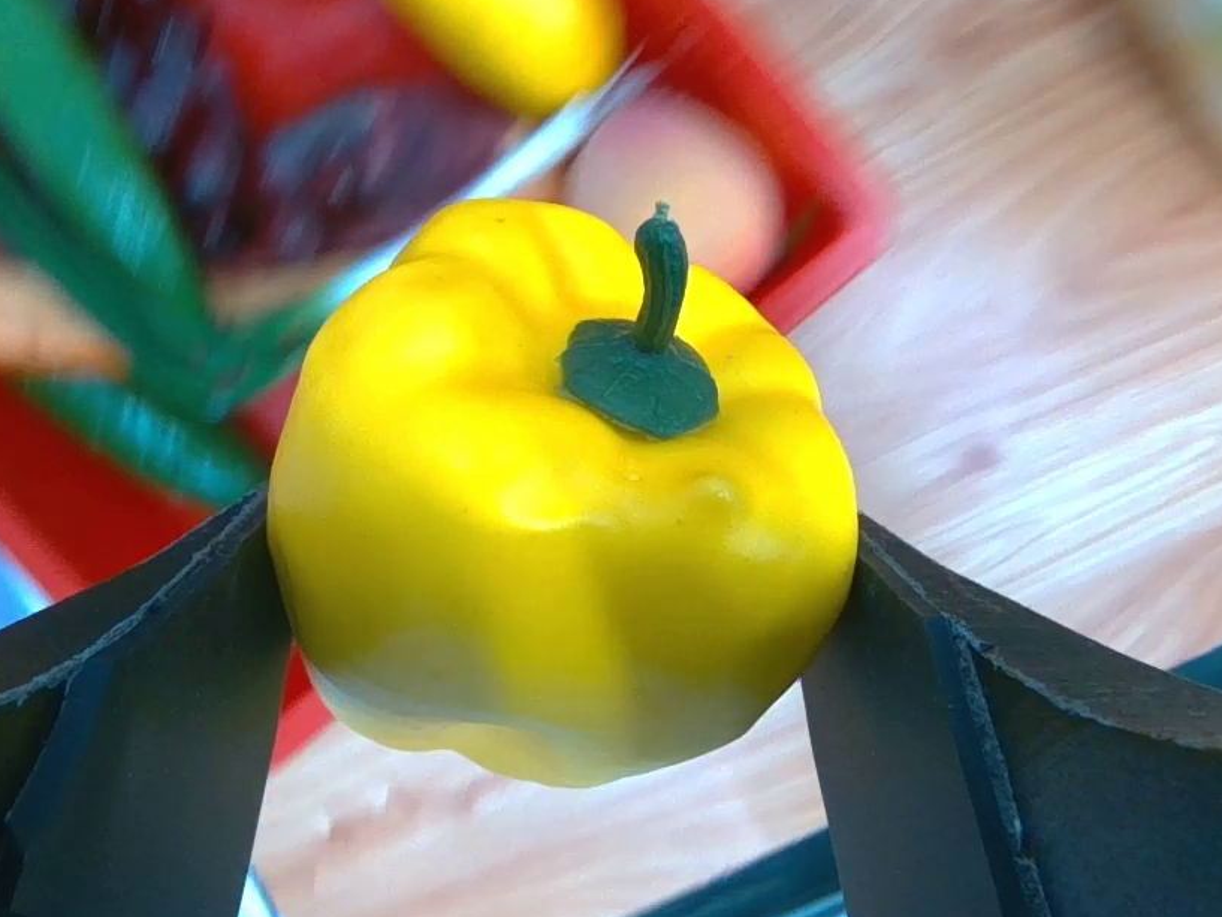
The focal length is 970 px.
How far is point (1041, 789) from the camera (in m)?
0.07
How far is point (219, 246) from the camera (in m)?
0.32
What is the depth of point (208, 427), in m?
0.35
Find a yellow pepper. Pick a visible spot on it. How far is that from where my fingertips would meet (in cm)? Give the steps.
Where the fingertips would meet: at (550, 518), depth: about 14.9 cm
Yellow pepper: at (564, 516), depth: about 10.0 cm
Ahead = object depth - fingertip depth = 10.0 - 14.9 = -4.9 cm
Right of the fingertips: about 0.2 cm
Down from the fingertips: about -0.6 cm
Distance = sqrt(ahead^2 + right^2 + down^2) = sqrt((-4.9)^2 + 0.2^2 + (-0.6)^2) = 4.9 cm
